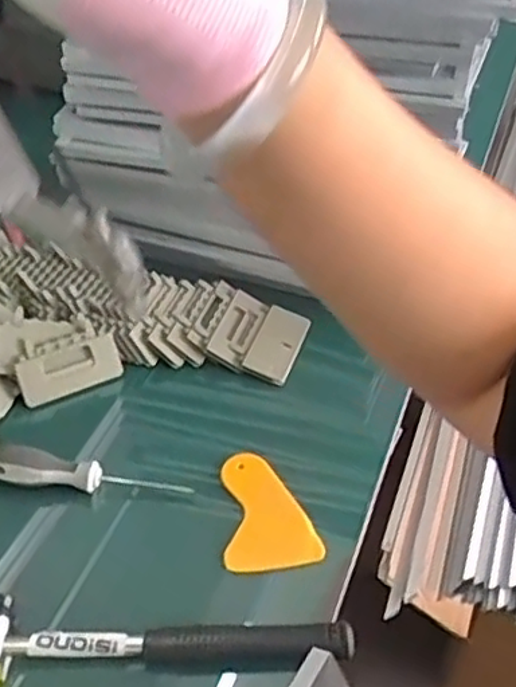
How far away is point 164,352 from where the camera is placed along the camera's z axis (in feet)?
2.230

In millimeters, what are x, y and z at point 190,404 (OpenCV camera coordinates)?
(-79, 71, 892)

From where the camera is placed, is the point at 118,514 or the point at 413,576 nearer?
the point at 118,514

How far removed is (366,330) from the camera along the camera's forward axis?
32.1 cm

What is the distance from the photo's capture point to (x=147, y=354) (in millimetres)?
681

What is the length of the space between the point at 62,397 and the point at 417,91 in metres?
0.391

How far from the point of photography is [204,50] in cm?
20.4

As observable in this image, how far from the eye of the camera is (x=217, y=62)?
0.208 m

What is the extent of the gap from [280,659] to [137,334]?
0.298 meters

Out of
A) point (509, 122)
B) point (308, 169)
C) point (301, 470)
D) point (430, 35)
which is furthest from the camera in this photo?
point (509, 122)

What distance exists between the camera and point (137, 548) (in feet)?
3.335

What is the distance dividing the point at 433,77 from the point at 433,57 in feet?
0.051

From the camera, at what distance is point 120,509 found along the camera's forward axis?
60.8 cm

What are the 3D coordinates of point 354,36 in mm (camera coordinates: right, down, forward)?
(74, -236, 566)

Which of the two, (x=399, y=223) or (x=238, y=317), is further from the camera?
(x=238, y=317)

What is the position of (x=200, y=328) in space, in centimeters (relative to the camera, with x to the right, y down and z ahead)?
(-5.2, -1.4, 69.1)

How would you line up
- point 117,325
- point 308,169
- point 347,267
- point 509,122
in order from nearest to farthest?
1. point 308,169
2. point 347,267
3. point 117,325
4. point 509,122

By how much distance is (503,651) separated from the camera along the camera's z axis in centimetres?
87.5

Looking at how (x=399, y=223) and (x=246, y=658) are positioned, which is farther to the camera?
(x=246, y=658)

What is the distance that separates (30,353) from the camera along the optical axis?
0.642m

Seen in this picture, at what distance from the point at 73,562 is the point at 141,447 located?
0.398 m

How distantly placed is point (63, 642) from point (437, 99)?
0.460m

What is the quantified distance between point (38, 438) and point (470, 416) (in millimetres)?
686
